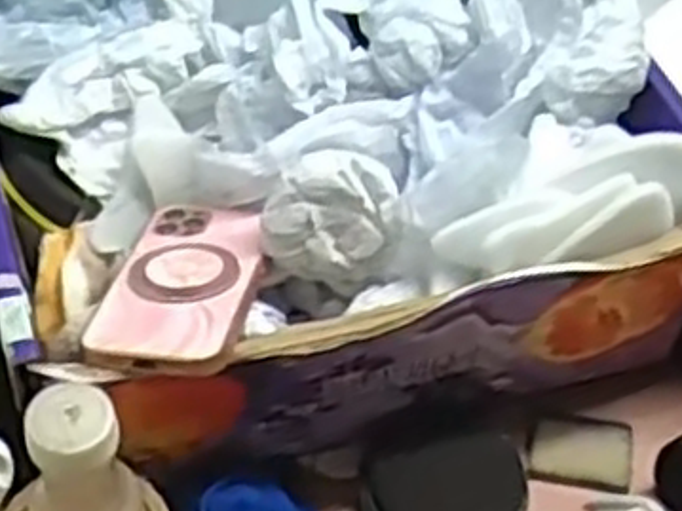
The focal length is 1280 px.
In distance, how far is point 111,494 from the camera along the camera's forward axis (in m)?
0.59

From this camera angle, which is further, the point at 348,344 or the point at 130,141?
the point at 130,141

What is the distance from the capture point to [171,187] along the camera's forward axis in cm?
72.6

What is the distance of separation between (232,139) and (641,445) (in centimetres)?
30.0

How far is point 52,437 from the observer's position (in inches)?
21.59

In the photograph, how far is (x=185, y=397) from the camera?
66.4 cm

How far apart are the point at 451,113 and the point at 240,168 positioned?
120 millimetres

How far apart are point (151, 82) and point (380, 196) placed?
156mm

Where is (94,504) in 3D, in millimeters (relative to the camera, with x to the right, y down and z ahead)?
(-116, 116, 592)

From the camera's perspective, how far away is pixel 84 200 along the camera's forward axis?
711 mm

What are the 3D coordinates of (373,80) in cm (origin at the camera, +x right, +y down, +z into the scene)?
(1.8, -9.8, 72.5)

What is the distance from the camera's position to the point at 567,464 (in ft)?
2.50

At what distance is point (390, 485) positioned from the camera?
695 mm

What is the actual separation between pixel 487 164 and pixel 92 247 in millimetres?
223

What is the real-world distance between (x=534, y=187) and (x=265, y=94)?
154 millimetres

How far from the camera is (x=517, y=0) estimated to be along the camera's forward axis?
2.337ft

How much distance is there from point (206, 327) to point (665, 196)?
25.1 cm

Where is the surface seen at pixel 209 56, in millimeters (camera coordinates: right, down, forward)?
(-77, -117, 748)

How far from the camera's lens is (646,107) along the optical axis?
0.75m

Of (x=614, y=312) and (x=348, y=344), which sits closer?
(x=348, y=344)
